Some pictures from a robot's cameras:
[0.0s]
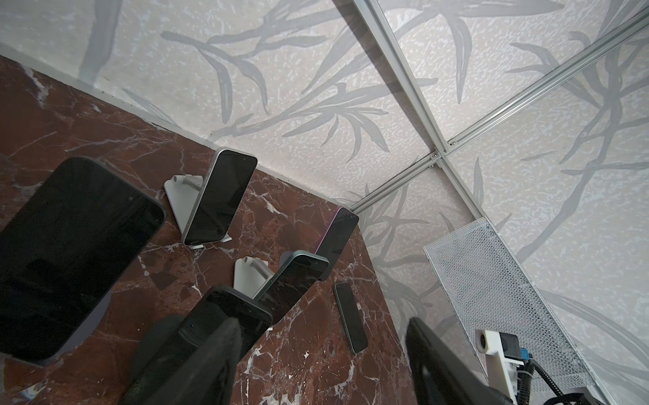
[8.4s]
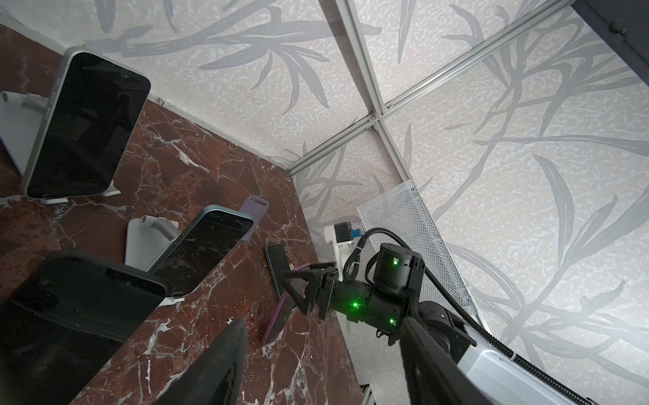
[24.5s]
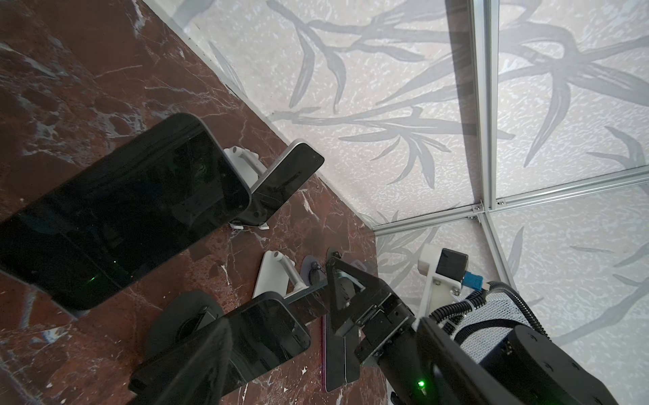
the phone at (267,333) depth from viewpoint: 19.6 cm
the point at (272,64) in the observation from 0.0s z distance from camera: 43.5 cm
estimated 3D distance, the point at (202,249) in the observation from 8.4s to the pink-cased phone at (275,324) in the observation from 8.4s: 25.1 cm
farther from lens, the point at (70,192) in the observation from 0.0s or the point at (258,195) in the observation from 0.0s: the point at (258,195) in the observation from 0.0s
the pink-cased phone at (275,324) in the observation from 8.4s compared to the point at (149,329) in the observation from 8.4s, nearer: the point at (149,329) in the observation from 8.4s
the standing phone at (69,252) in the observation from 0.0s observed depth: 16.7 cm
